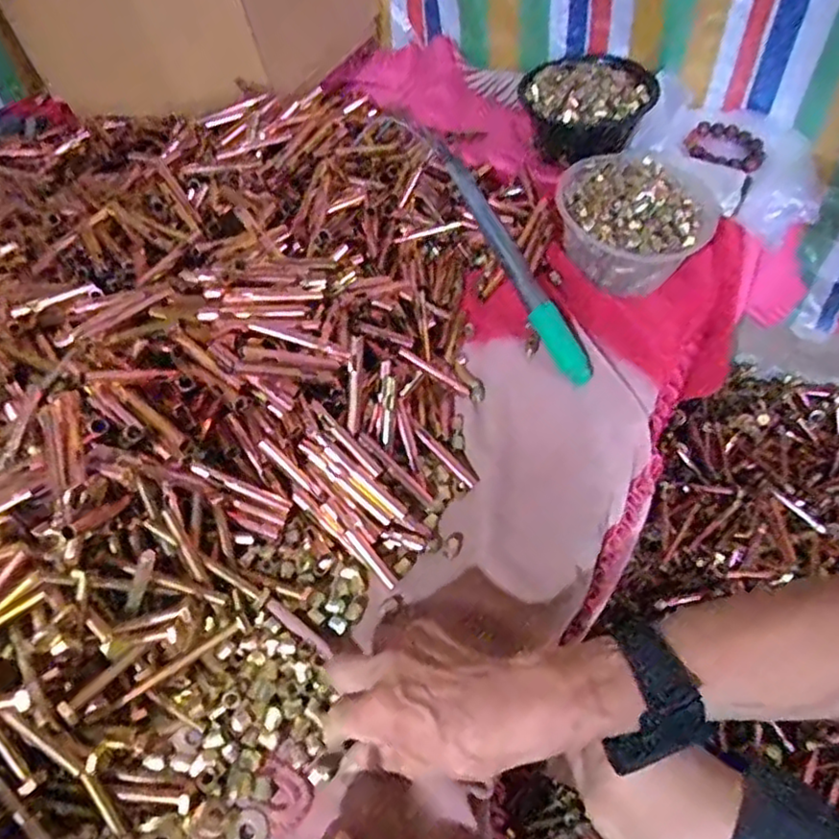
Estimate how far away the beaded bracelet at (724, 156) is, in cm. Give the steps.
Opposite edges: (687, 134), (765, 157)
Actual size ≈ 10.1 cm
Size in the image = sqrt((765 - 687)^2 + (157 - 134)^2) = 81 px
Focal length ≈ 670 px
Depth = focal length * actual size / size in the image = 670 * 10.1 / 81 = 83.5 cm
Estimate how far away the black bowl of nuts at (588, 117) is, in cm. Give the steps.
Opposite edges: (517, 94), (659, 94)
Actual size ≈ 17.7 cm
Size in the image = 659 - 517 = 142 px
Depth = focal length * actual size / size in the image = 670 * 17.7 / 142 = 83.5 cm
